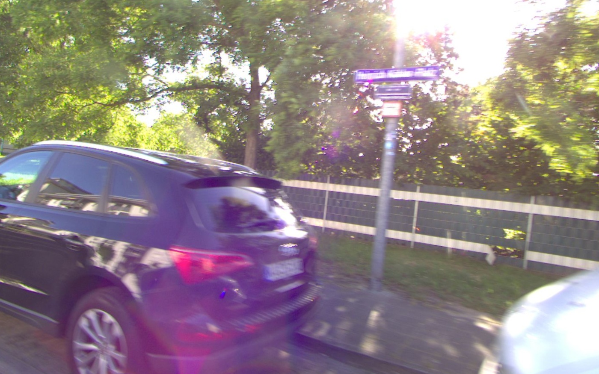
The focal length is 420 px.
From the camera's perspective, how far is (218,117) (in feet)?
34.0

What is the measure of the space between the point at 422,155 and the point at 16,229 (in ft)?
32.4

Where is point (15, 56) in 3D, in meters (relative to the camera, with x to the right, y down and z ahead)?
(-9.63, -4.26, 14.25)

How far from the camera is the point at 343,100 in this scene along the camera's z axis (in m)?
7.04

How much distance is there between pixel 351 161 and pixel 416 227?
9.28ft

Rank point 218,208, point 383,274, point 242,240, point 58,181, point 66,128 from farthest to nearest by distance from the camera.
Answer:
point 66,128 > point 383,274 > point 218,208 > point 58,181 > point 242,240

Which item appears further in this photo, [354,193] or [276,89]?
[354,193]

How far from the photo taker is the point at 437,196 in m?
10.4

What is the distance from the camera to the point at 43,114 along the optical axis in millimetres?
10278

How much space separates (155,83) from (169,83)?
41 cm

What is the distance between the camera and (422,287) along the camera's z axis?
241 inches

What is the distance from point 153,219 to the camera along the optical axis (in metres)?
2.62

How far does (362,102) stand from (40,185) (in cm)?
537

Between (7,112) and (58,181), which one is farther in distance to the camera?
(7,112)

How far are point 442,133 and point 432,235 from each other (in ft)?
7.97

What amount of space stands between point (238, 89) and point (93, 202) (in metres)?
7.32

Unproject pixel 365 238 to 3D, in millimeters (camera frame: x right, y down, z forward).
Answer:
(1775, 1324, 11297)

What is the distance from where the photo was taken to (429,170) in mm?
11185

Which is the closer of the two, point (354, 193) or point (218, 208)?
point (218, 208)

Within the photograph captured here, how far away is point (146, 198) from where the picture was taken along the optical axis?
279 cm

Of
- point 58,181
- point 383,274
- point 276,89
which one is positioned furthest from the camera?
point 276,89

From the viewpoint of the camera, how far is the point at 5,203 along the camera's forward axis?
3.36 meters

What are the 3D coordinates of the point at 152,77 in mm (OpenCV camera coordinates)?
(-4078, -2944, 11756)
